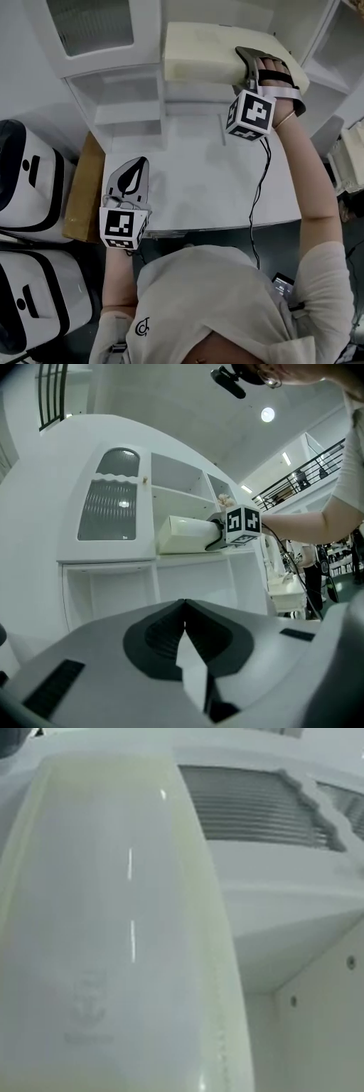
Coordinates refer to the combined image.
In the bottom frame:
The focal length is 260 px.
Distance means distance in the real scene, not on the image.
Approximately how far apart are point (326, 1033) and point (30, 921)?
13.00 inches

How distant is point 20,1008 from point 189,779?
0.33 metres

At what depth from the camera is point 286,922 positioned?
0.27m

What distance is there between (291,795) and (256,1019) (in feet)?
0.98

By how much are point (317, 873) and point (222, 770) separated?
19.2 centimetres

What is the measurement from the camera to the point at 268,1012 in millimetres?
386

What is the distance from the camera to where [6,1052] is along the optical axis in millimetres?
52

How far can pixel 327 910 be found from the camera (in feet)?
0.85

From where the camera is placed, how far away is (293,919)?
26.4cm

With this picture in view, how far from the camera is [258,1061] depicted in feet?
1.12

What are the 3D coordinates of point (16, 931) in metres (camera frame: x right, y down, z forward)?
(-0.053, 0.005, 0.076)

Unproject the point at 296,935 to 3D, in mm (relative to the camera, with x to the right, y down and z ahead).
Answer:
(119, 22, 285)

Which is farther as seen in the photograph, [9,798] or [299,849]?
[9,798]

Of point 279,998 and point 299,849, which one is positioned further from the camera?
point 279,998

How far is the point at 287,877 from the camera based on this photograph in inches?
9.32

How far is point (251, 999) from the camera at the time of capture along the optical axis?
0.39 meters

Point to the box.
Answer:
(98, 1030)
